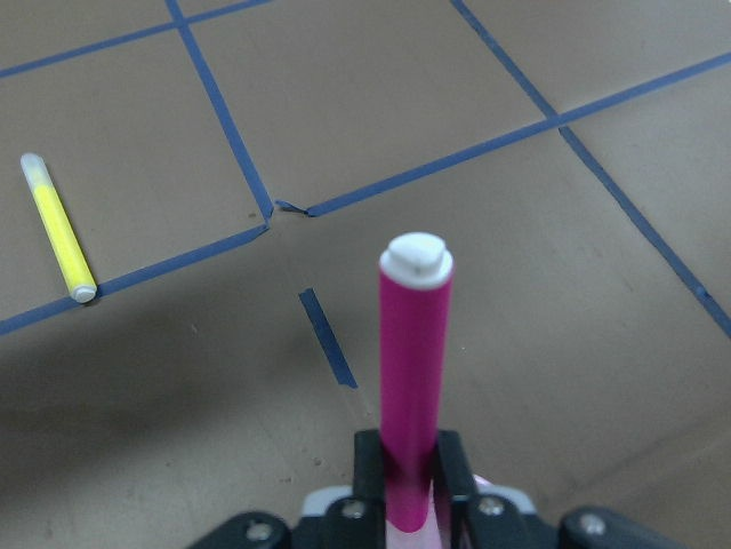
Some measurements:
Prompt: Could you estimate how far the point at (x=572, y=400) is from the camera in cm? Tell me briefly.
Response: Estimated at 32.0 cm.

Prompt: I'd like the distance from the camera to the point at (x=407, y=52). Give it in cm. Answer in a sentence.
Response: That's 46.2 cm.

Prompt: Quick one: depth of the point at (x=170, y=159) in cm? Tell me briefly.
Response: About 40.4 cm.

Prompt: what is distance of the point at (x=122, y=424) to the camera
Give it in cm. Answer in a sentence.
Response: I'd say 31.1 cm.

Prompt: How far is the point at (x=407, y=52) to the point at (x=572, y=400) in cm? Tell me briefly.
Response: Roughly 31.9 cm in a straight line.

Prompt: Depth of the point at (x=552, y=227) from the viewer in cm? Answer in a sentence.
Response: That's 37.8 cm.

